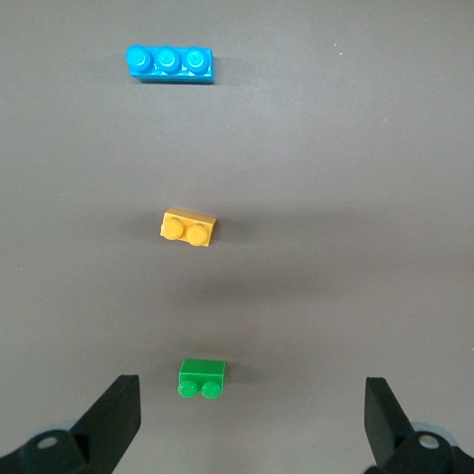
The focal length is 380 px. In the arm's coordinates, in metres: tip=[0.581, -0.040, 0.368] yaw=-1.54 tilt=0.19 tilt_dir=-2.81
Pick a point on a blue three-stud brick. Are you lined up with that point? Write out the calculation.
Blue three-stud brick: at (151, 63)
Spot straight below the gripper: (254, 213)
Error right in the image ≈ -0.113 m
Error up in the image ≈ 0.186 m
Image right, in the arm's axes = (cos(yaw), sin(yaw)) = (cos(-1.54), sin(-1.54)) = (0.031, -1.000)
Image up, in the arm's axes = (-sin(yaw), cos(yaw)) = (1.000, 0.031)
Move = error right · image right + error up · image up = -0.113 · (0.031, -1.000) + 0.186 · (1.000, 0.031) = (0.182, 0.119) m
New position = tip + move = (0.581, -0.040) + (0.182, 0.119) = (0.763, 0.079) m
Length of the move = √(0.182² + 0.119²) = 0.217 m
Lined up (within 0.02 m)? 0.217 ≥ 0.02, so no
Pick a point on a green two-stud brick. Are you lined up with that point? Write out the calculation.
Green two-stud brick: at (199, 375)
Spot straight below the gripper: (254, 213)
Error right in the image ≈ -0.085 m
Error up in the image ≈ -0.220 m
Image right, in the arm's axes = (cos(yaw), sin(yaw)) = (cos(-1.54), sin(-1.54)) = (0.031, -1.000)
Image up, in the arm's axes = (-sin(yaw), cos(yaw)) = (1.000, 0.031)
Move = error right · image right + error up · image up = -0.085 · (0.031, -1.000) + (-0.220) · (1.000, 0.031) = (-0.223, 0.078) m
New position = tip + move = (0.581, -0.040) + (-0.223, 0.078) = (0.358, 0.038) m
Length of the move = √((-0.223)² + 0.078²) = 0.236 m
Lined up (within 0.02 m)? 0.236 ≥ 0.02, so no
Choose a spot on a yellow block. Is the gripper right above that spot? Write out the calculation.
Yellow block: at (184, 226)
Spot straight below the gripper: (254, 213)
Error right in the image ≈ -0.089 m
Error up in the image ≈ -0.005 m
Image right, in the arm's axes = (cos(yaw), sin(yaw)) = (cos(-1.54), sin(-1.54)) = (0.031, -1.000)
Image up, in the arm's axes = (-sin(yaw), cos(yaw)) = (1.000, 0.031)
Move = error right · image right + error up · image up = -0.089 · (0.031, -1.000) + (-0.005) · (1.000, 0.031) = (-0.008, 0.089) m
New position = tip + move = (0.581, -0.040) + (-0.008, 0.089) = (0.573, 0.049) m
Length of the move = √((-0.008)² + 0.089²) = 0.089 m
Lined up (within 0.02 m)? 0.089 ≥ 0.02, so no
